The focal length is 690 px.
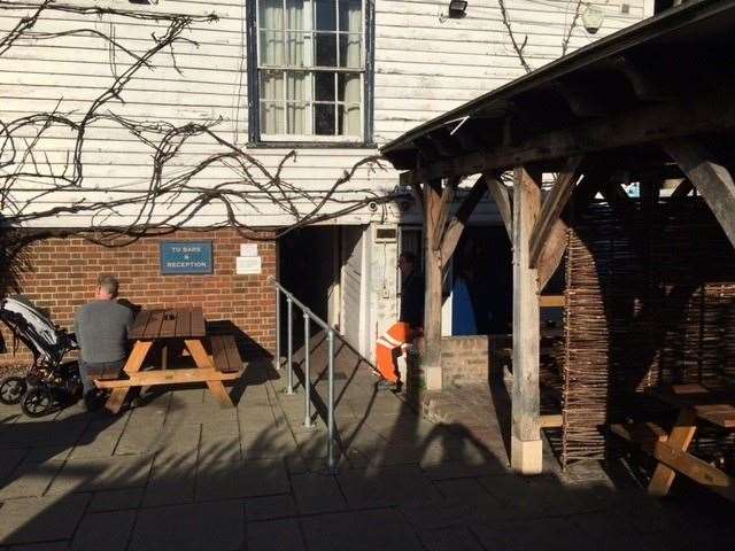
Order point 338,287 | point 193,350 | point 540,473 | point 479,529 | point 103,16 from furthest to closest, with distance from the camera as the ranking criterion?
point 338,287
point 103,16
point 193,350
point 540,473
point 479,529

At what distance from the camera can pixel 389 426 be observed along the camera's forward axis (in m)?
6.73

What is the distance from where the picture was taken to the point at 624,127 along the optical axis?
3.92 metres

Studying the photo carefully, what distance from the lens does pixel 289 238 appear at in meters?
13.8

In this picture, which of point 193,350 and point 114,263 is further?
point 114,263

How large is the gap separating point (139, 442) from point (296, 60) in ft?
16.7

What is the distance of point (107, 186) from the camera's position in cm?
833

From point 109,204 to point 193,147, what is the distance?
1232mm

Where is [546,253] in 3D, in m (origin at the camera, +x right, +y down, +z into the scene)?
(1.35, -0.17, 5.19)

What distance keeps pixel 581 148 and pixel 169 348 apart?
5.82 m

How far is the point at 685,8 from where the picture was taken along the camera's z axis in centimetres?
281

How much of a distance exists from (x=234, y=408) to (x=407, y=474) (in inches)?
95.5

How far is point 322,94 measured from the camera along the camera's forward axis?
8.91 m

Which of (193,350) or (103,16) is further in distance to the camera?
(103,16)

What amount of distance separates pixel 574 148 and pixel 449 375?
4145 mm

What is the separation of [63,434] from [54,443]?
0.90 ft

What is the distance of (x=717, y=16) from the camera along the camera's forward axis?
8.86ft

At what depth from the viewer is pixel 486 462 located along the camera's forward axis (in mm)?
5691

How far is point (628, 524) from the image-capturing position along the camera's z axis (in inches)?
181

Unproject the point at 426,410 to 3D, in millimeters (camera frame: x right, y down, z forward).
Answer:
(606, 1382, 7043)

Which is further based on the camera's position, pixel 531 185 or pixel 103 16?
pixel 103 16

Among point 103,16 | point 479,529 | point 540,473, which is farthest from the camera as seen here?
point 103,16

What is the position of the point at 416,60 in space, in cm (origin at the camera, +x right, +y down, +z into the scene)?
(63, -280, 894)
